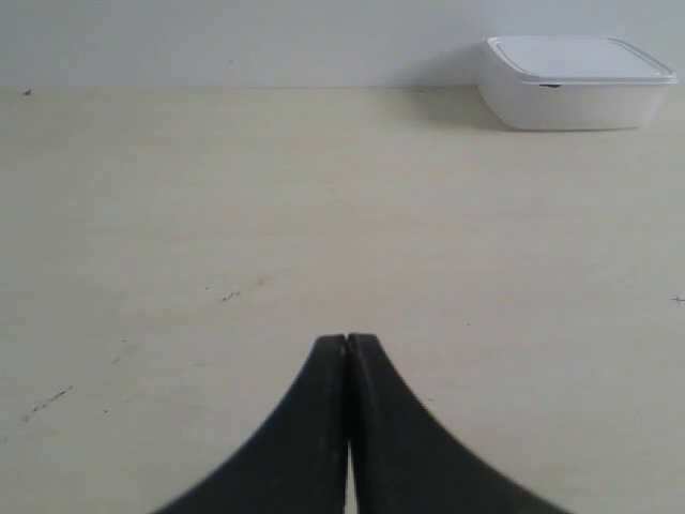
Q: I need to know if the point at (345, 282) is closer than 70 centimeters to the camera. (yes/no)
A: Yes
Q: I need to know if the point at (244, 306) is closer than 80 centimeters to the camera. (yes/no)
A: Yes
Q: I need to know if the point at (278, 174) is closer than 80 centimeters to the camera. (yes/no)
A: Yes
Q: I need to know if the point at (666, 117) is closer than 110 centimeters to the camera. (yes/no)
A: Yes
Q: I need to know if the point at (320, 221) is closer than 58 centimeters to the camera. (yes/no)
A: Yes
Q: I need to know if the point at (334, 469) is closer than 2.9 centimeters to the camera. (yes/no)
A: No
Q: What is the distance between the camera and the point at (230, 201), in cm? Number only.
A: 45.5
